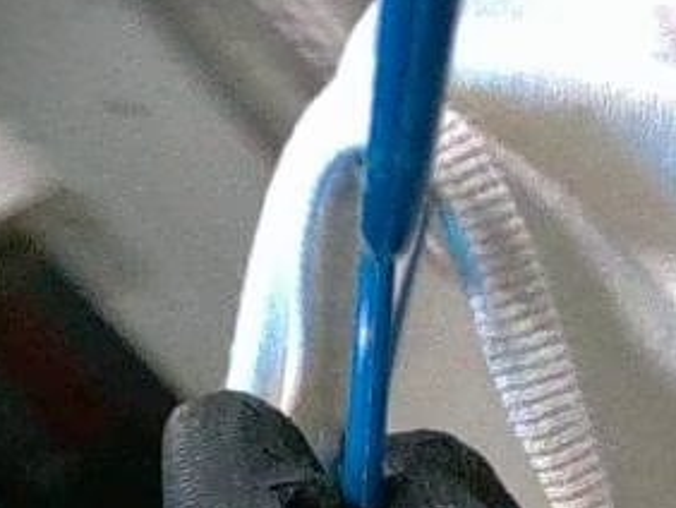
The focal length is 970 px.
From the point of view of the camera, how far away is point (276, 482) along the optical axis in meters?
0.07

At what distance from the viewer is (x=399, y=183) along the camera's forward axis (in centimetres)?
7.8

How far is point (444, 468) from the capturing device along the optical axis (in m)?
0.08

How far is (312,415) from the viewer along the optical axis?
102mm

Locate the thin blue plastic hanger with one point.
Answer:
[415, 104]

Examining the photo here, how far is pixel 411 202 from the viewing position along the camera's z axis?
79 millimetres
